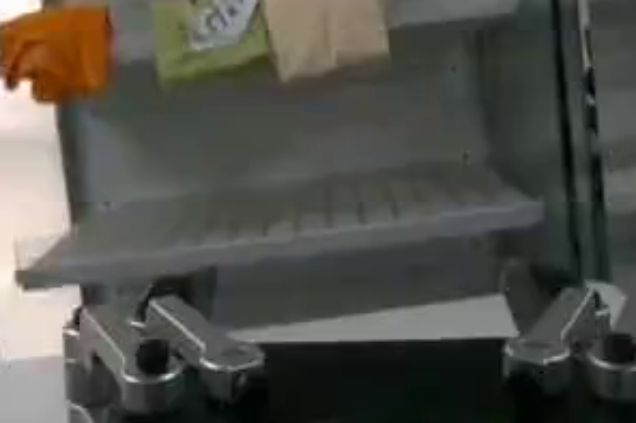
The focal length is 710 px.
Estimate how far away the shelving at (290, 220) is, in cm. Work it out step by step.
Real size ≈ 86.0 cm
Edge pixels: (42, 253), (513, 191)
Apparent size = √((513 − 42)² + (253 − 191)²) = 475 px
Distance from the camera = focal length × real size ÷ apparent size = 710 × 86.0 ÷ 475 = 128.5 cm
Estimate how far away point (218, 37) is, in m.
1.16
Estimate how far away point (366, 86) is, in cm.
155.2
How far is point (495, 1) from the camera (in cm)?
119.6
